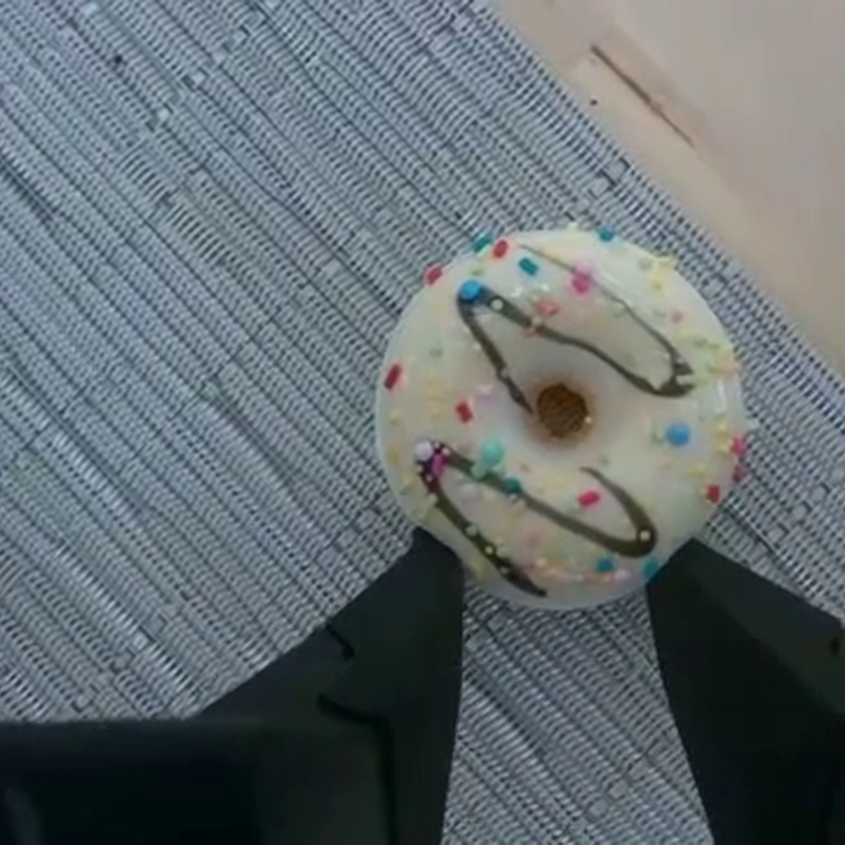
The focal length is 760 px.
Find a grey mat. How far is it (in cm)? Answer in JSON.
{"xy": [38, 423], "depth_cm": 11.7}
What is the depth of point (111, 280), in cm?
11.6
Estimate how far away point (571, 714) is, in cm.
11.4
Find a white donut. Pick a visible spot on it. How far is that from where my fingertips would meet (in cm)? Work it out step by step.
Where the fingertips would meet: at (557, 557), depth ≈ 10.9 cm
White donut: at (562, 411), depth ≈ 10.0 cm
Ahead = object depth − fingertip depth = 10.0 − 10.9 = -0.9 cm
Right of the fingertips ≈ 0.0 cm
Down from the fingertips ≈ -2.1 cm
Distance = √(ahead² + right² + down²) = √((-0.9)² + 0.0² + (-2.1)²) = 2.3 cm
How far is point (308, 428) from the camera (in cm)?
11.5
